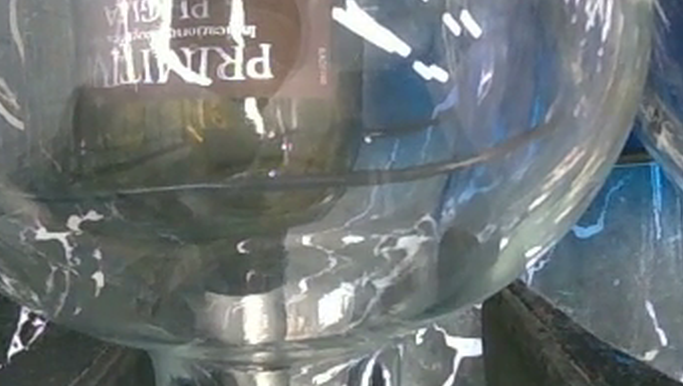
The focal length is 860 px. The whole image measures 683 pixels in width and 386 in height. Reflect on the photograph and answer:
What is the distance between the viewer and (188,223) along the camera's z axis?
96 millimetres

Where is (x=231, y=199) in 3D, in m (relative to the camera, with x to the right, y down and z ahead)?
(-0.012, 0.001, 0.095)

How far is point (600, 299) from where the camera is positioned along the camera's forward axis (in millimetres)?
288

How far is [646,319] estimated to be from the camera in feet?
0.958

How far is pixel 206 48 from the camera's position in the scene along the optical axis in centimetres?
9.2

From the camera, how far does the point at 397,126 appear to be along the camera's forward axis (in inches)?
3.69

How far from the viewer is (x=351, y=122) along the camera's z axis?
9.3cm

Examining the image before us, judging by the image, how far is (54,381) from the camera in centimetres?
9.5

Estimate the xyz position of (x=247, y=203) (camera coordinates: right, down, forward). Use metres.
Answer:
(-0.010, 0.001, 0.095)

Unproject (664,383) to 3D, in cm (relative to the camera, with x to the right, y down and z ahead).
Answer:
(3.5, 2.1, 9.3)

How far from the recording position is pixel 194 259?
97mm

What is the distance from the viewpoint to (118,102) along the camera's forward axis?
0.306 ft

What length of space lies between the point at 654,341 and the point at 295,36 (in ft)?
0.788
